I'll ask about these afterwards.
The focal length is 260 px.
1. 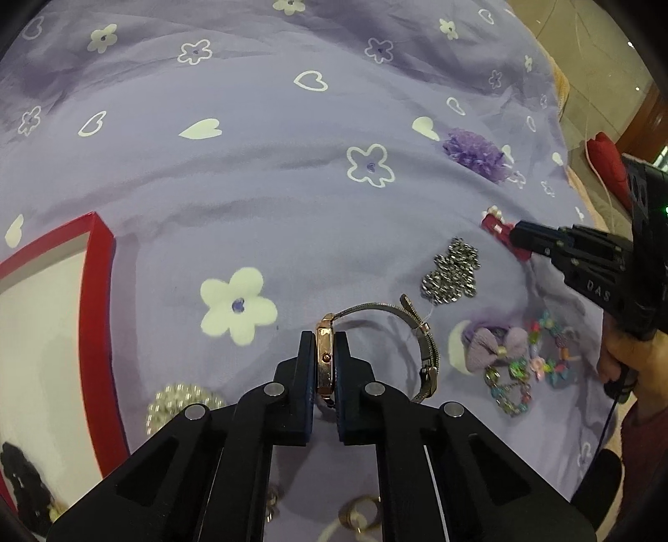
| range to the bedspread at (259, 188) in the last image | 6.4 inches |
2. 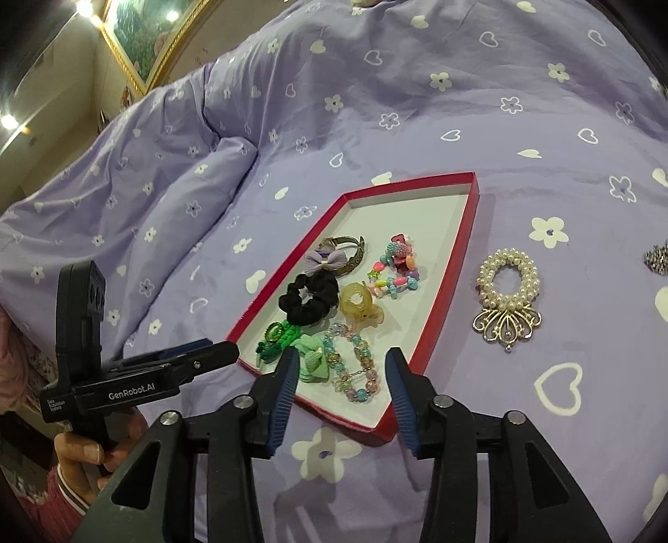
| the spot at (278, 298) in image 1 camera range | 5.5 inches |
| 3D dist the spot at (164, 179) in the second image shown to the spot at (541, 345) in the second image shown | 38.8 inches |
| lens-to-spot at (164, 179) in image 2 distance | 26.2 inches |
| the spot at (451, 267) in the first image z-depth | 6.7 inches |
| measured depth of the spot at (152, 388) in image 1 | 4.1 inches |
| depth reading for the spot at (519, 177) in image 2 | 9.2 inches |
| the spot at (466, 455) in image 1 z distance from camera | 1.8 inches |
